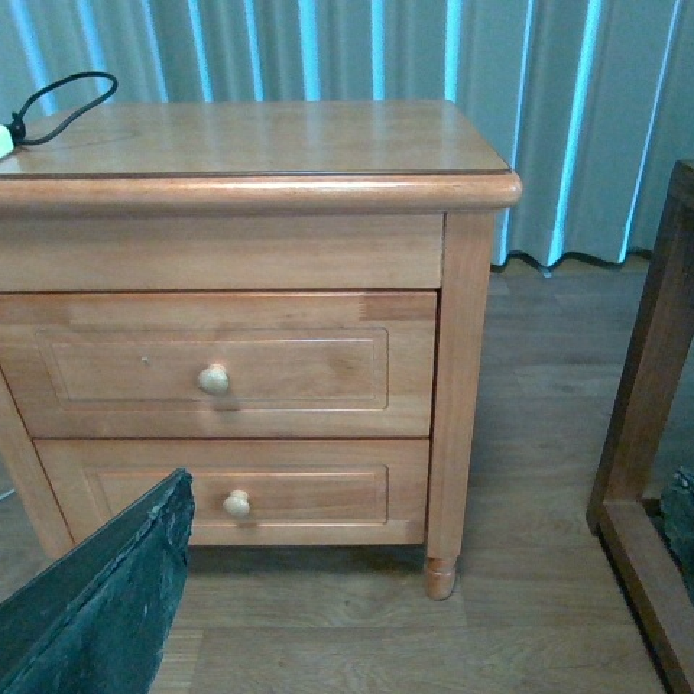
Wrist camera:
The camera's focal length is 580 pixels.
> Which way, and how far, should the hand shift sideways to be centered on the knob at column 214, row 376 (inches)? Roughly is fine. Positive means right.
-5
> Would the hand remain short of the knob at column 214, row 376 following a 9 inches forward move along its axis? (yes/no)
yes
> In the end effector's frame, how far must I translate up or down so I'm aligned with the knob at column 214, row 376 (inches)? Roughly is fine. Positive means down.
7
